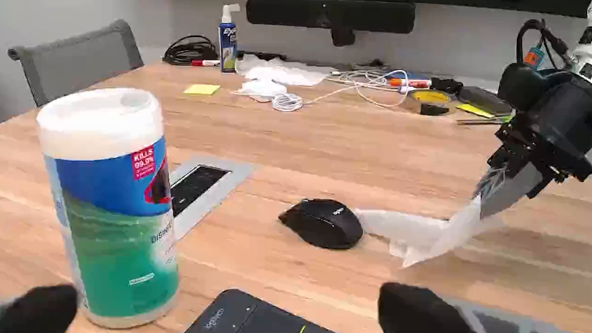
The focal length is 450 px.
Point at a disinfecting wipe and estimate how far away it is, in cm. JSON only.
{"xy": [100, 137], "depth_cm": 34.6}
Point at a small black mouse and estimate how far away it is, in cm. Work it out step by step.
Pixel: (327, 224)
Edges: (299, 202), (353, 245)
Size in pixels = √((353 − 299)² + (245 − 202)²) = 69 px
Physical size ≈ 8.2 cm
Distance from the camera = focal length × physical size ÷ size in pixels = 450 × 8.2 ÷ 69 = 53.5 cm
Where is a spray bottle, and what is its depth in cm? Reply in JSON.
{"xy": [228, 51], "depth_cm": 129.8}
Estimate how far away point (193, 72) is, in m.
1.33
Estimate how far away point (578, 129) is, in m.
0.38
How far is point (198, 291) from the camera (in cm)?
48.2
